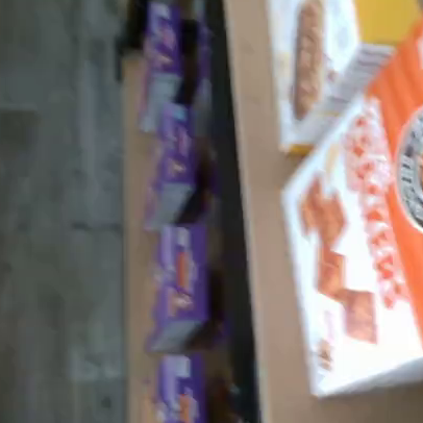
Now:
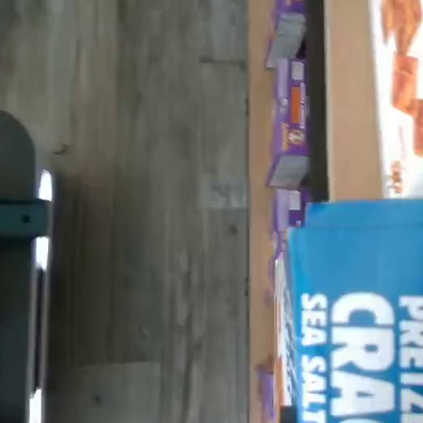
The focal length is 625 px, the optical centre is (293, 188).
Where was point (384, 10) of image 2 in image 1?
[303, 210]
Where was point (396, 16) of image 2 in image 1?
[317, 217]
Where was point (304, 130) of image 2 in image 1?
[193, 295]
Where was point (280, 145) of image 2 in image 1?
[166, 310]
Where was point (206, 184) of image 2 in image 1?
[78, 356]
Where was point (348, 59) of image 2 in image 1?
[270, 248]
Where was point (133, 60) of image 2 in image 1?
[0, 229]
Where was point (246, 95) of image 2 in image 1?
[121, 259]
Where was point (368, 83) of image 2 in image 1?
[288, 269]
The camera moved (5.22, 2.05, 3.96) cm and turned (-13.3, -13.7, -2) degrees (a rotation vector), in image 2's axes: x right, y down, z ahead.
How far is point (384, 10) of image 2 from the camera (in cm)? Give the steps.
Same point in image 1: (303, 210)
Lens distortion: small
Without the rotation = (303, 210) rotated by (13.3, 13.7, 2) degrees = (460, 64)
Shift in x = 460 - 384 = 76 px
Pixels from centre = 460 - 293 = 167 px
Depth = (focal length * move right - pixels from centre * move ahead) / shift = (625 * 5.22 - 167 * 3.96) / 76 = (3262.5 - 661.32) / 76 = 2601.18 / 76 = 34.2 cm
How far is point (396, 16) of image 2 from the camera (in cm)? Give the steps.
Same point in image 1: (317, 217)
Lens distortion: small
Without the rotation = (317, 217) rotated by (13.3, 13.7, 2) degrees = (475, 72)
Shift in x = 475 - 396 = 79 px
Pixels from centre = 475 - 293 = 182 px
Depth = (focal length * move right - pixels from centre * move ahead) / shift = (625 * 5.22 - 182 * 3.96) / 79 = (3262.5 - 720.72) / 79 = 2541.78 / 79 = 32.2 cm
